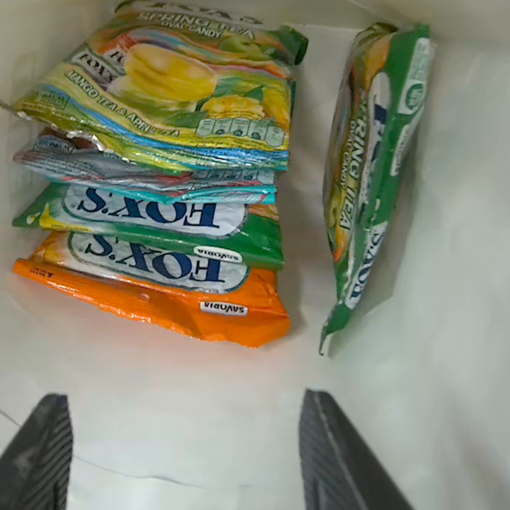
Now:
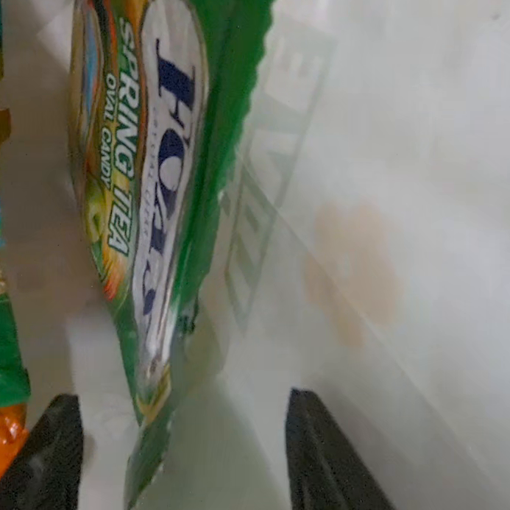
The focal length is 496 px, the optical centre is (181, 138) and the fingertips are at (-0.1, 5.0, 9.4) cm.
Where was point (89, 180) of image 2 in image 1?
[333, 186]
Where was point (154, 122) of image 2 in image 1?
[371, 140]
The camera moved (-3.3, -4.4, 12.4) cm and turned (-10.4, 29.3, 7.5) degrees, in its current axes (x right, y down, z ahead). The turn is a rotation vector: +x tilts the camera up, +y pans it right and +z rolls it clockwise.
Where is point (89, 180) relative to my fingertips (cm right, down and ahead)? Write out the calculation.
In image 1: (333, 186)
Lens distortion: small
Corrected for the turn = (333, 186) rotated by (10.4, -29.3, -7.5) degrees = (72, 91)
Disparity in y = 91 - 180 = -89 px
Pixels from centre = 91 - 138 = -47 px
Depth = (focal length * move down - pixels from centre * move ahead) / disparity = (496 * (-4.4) - (-47) * 12.4) / (-89) = (-2182.4 - (-582.8)) / (-89) = -1599.6 / (-89) = 18.0 cm
Right of the camera = (x - centre x) * depth / focal length = (89 - 181) * 18.0 / 496 = -3.3 cm
Down from the camera = (y - centre y) * depth / focal length = (180 - 138) * 18.0 / 496 = 1.5 cm
Offset = (right, down, depth) - fingertips = (-3.3, 1.5, 18.0) - (-0.1, 5.0, 9.4) = (-3.2, -3.5, 8.6) cm
Between the fingers? no
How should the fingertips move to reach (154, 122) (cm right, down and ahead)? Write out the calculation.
In image 1: (371, 140)
Lens distortion: small
Corrected for the turn = (371, 140) rotated by (10.4, -29.3, -7.5) degrees = (102, 42)
Disparity in y = 42 - 122 = -80 px
Pixels from centre = 42 - 138 = -96 px
Depth = (focal length * move down - pixels from centre * move ahead) / disparity = (496 * (-4.4) - (-96) * 12.4) / (-80) = (-2182.4 - (-1190.4)) / (-80) = -992 / (-80) = 12.4 cm
Right of the camera = (x - centre x) * depth / focal length = (154 - 181) * 12.4 / 496 = -0.7 cm
Down from the camera = (y - centre y) * depth / focal length = (122 - 138) * 12.4 / 496 = -0.4 cm
Offset = (right, down, depth) - fingertips = (-0.7, -0.4, 12.4) - (-0.1, 5.0, 9.4) = (-0.6, -5.4, 3.0) cm
Between the fingers? no
